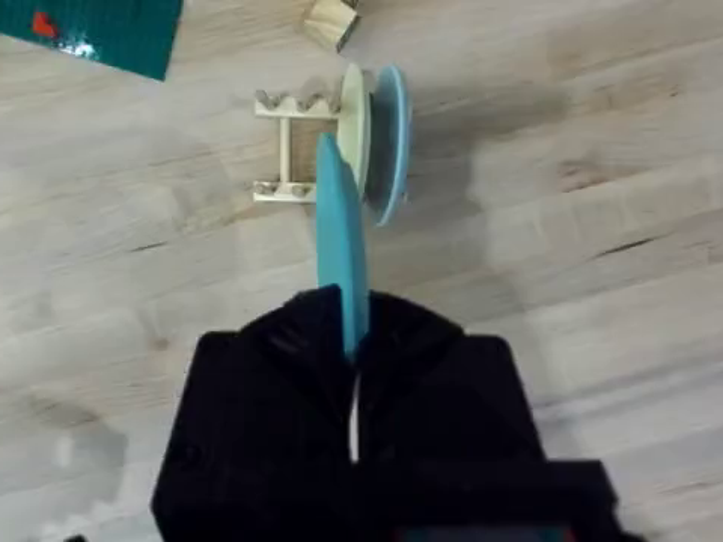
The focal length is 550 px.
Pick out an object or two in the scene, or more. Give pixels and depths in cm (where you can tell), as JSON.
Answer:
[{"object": "bright turquoise round plastic plate", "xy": [341, 240]}, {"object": "cream round plastic plate", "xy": [356, 128]}, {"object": "paler sky-blue plate", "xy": [389, 139], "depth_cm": 36.7}]

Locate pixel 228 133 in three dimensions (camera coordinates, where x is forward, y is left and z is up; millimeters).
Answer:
(454, 111, 115)

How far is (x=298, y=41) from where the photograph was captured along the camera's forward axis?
446 millimetres

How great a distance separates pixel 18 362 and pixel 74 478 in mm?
115

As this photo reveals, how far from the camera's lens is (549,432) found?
494mm

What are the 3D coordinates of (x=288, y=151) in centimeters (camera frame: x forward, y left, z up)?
(44.7, 6.0, 9.8)

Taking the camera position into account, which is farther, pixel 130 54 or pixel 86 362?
pixel 86 362

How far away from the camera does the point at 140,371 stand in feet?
1.567

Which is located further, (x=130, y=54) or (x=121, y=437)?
(x=121, y=437)

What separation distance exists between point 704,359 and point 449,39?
0.352 metres

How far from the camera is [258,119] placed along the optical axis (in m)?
0.453

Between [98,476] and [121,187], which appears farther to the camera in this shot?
[98,476]

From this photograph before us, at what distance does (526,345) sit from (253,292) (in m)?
0.240

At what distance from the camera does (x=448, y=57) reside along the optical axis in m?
0.451

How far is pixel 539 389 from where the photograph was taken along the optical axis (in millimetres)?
489

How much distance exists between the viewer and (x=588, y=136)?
46.2 centimetres

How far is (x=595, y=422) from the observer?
49.4cm

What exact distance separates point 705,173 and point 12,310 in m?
0.601
